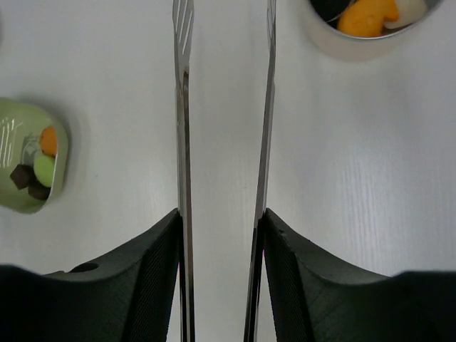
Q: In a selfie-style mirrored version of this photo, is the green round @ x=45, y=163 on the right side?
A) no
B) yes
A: B) yes
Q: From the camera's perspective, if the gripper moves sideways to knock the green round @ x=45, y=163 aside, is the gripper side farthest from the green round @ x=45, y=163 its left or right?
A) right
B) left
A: A) right
